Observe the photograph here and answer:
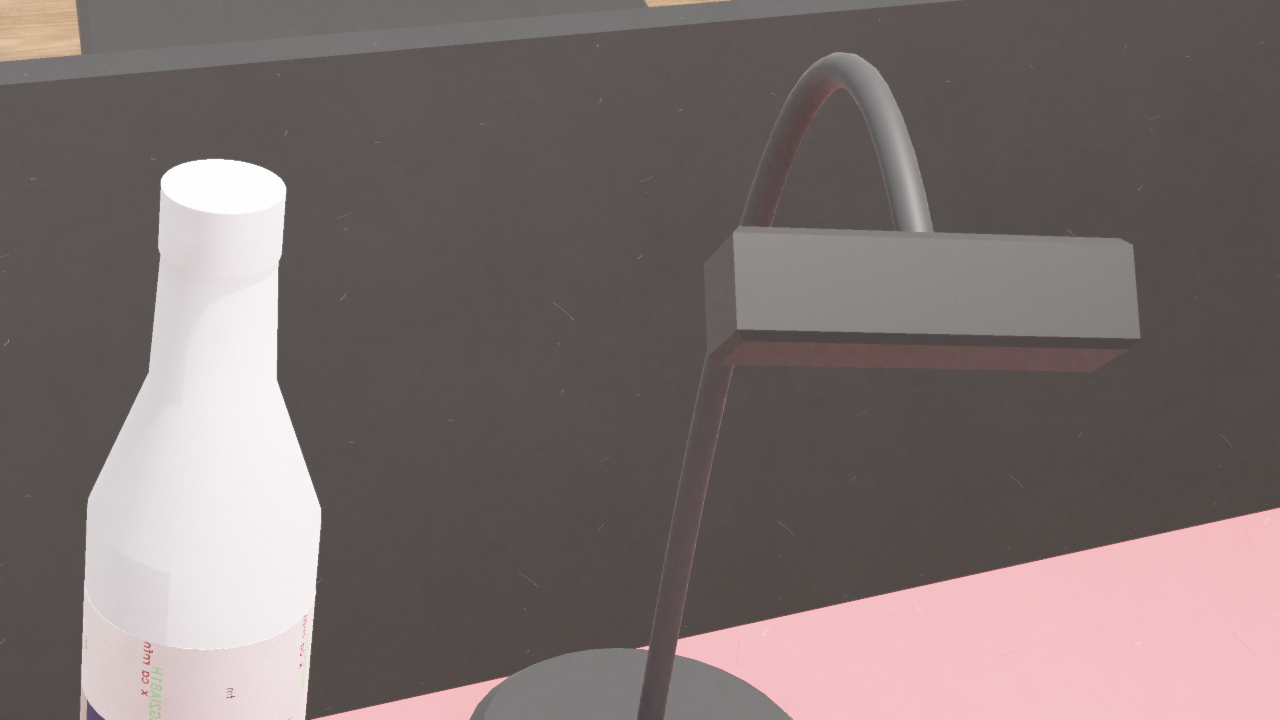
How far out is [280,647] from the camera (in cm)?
68.0

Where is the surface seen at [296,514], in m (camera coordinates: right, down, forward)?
(-0.087, 0.039, 0.669)

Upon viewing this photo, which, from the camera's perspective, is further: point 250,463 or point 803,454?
point 803,454

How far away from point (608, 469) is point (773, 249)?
0.618 meters

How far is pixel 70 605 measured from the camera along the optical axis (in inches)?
41.58

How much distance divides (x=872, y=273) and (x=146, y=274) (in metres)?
0.502

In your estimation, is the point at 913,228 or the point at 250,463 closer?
the point at 913,228

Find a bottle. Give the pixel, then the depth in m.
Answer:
[205, 482], 0.652 m

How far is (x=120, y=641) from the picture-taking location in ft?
2.202

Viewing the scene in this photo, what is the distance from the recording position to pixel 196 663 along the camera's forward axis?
2.194 feet

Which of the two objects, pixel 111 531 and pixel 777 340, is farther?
pixel 111 531

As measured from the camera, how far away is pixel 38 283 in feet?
3.206

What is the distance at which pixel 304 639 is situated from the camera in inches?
27.20

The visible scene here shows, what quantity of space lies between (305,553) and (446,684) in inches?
20.27

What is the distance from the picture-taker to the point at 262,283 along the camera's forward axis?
2.100 feet

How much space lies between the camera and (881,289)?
1.823 ft

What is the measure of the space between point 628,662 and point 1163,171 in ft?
1.655

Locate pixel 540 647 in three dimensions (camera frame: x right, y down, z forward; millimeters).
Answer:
(-45, 131, 1197)
